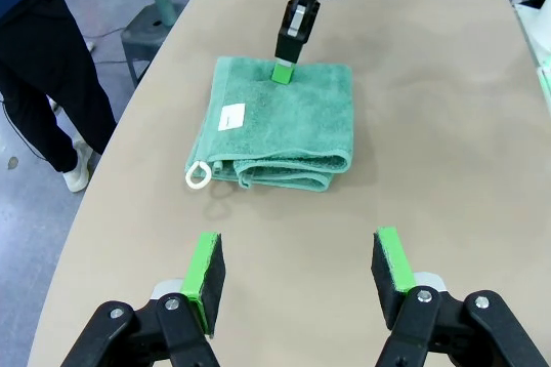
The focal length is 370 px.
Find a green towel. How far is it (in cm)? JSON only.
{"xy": [293, 140], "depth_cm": 39.2}
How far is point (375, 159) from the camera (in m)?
0.42
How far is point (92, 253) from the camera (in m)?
0.36
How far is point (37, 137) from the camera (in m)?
1.10
